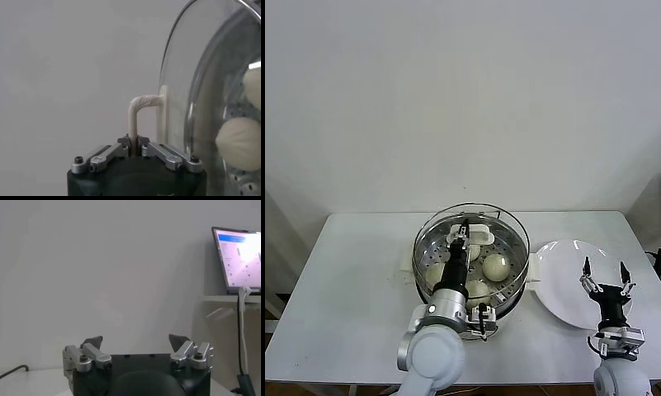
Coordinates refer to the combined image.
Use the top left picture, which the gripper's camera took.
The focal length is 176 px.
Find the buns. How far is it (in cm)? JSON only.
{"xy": [241, 144], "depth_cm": 24.1}
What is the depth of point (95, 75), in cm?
57.2
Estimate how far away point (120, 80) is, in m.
0.57
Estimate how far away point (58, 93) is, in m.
0.55
